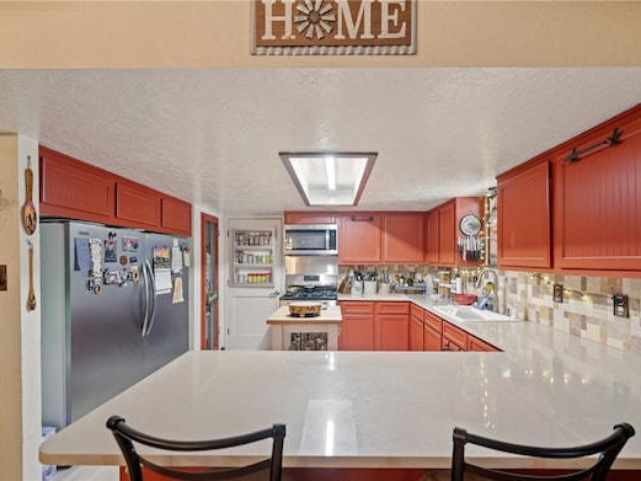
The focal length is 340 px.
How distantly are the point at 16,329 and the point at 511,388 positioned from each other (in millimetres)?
2227

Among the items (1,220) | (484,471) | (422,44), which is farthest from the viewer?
(1,220)

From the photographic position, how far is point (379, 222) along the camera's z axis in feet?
15.4

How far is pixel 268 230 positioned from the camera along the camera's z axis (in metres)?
5.26

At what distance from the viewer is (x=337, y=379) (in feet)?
4.76

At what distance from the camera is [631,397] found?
124 cm

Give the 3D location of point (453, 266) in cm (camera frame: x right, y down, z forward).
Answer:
(146, 28, 374)

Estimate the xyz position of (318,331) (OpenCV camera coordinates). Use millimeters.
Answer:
(-18, 837, 3174)

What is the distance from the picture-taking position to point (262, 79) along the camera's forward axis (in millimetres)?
1159

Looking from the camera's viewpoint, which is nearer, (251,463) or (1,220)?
(251,463)

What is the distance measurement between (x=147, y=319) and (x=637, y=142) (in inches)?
124

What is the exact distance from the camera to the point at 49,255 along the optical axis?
81.1 inches

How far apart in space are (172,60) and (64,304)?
5.52 ft

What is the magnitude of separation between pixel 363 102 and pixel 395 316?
11.2ft

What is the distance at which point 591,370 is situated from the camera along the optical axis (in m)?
1.54

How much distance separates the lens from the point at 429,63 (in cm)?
109

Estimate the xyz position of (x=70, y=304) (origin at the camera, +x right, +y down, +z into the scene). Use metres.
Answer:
(-1.46, 0.38, 2.07)

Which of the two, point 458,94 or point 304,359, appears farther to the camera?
point 304,359

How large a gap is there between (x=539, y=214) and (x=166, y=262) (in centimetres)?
302

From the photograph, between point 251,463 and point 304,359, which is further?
point 304,359

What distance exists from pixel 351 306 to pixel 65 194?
3227 millimetres

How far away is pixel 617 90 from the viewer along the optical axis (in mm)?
1217

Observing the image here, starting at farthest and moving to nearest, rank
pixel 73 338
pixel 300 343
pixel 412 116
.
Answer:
pixel 300 343
pixel 73 338
pixel 412 116
